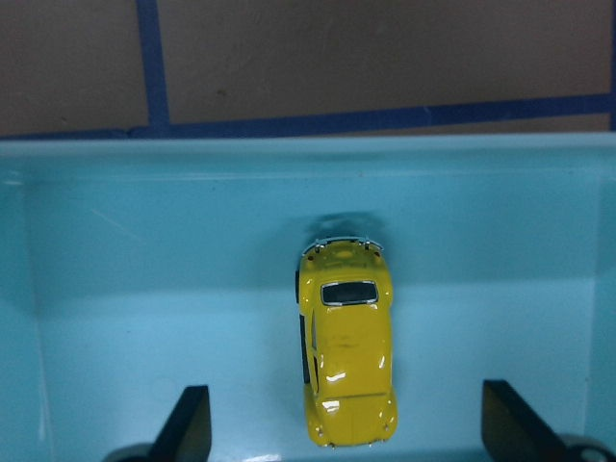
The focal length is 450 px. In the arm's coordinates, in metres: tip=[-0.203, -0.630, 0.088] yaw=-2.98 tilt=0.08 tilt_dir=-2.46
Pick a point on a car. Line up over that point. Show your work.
Car: at (343, 279)
Where the gripper would land: (330, 353)
Error right in the image: about 0.005 m
Error up in the image: about 0.034 m
Image right, in the arm's axes = (cos(yaw), sin(yaw)) = (cos(-2.98), sin(-2.98)) = (-0.987, -0.161)
Image up, in the arm's axes = (-sin(yaw), cos(yaw)) = (0.161, -0.987)
Move = error right * image right + error up * image up = 0.005 * (-0.987, -0.161) + 0.034 * (0.161, -0.987) = (0.001, -0.034) m
Target = tip + move = (-0.203, -0.630) + (0.001, -0.034) = (-0.202, -0.664) m
Distance to move = sqrt(0.001^2 + (-0.034)^2) = 0.034 m
Lined up to begin with (within 0.02 m)? 0.034 >= 0.02, so no
